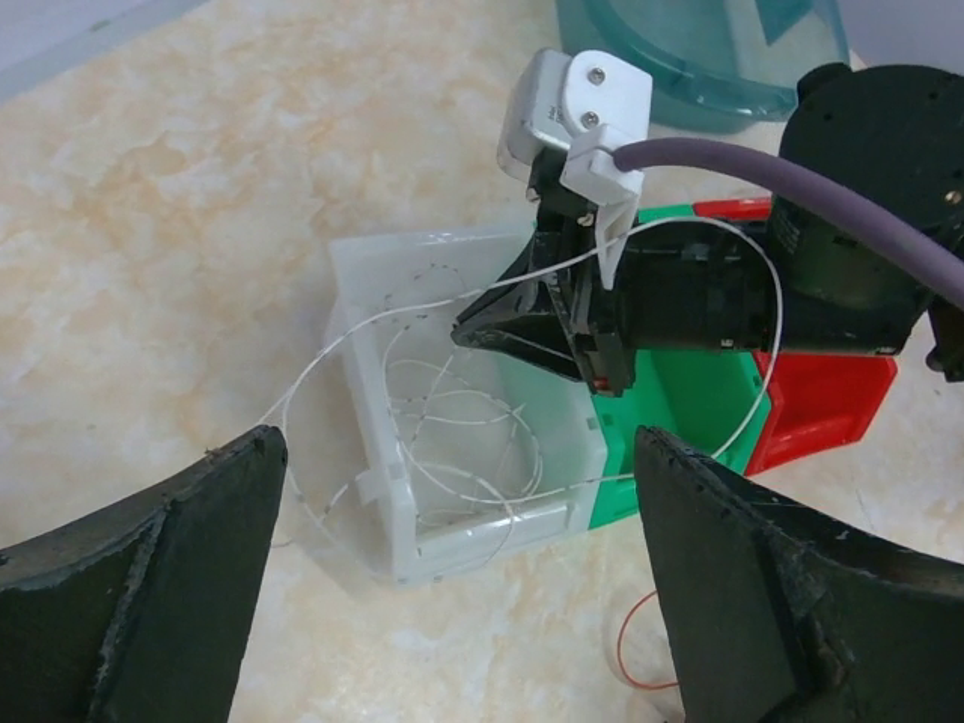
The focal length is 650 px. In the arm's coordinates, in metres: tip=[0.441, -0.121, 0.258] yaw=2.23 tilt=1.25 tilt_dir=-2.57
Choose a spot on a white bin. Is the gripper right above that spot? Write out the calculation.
White bin: at (505, 420)
Where the gripper would land: (353, 546)
Offset right in the picture ≈ 0.092 m
Offset up in the picture ≈ 0.079 m
Picture right, in the arm's axes = (cos(yaw), sin(yaw)) = (cos(2.23), sin(2.23)) = (-0.612, 0.790)
Picture up, in the arm's axes = (-sin(yaw), cos(yaw)) = (-0.790, -0.612)
Move = offset right · picture right + offset up · picture up = 0.092 · (-0.612, 0.790) + 0.079 · (-0.790, -0.612) = (-0.119, 0.024) m
Goal = tip + move = (0.441, -0.121) + (-0.119, 0.024) = (0.322, -0.097) m
Distance to move = √((-0.119)² + 0.024²) = 0.121 m
Lined up (within 0.02 m)? 0.121 ≥ 0.02, so no
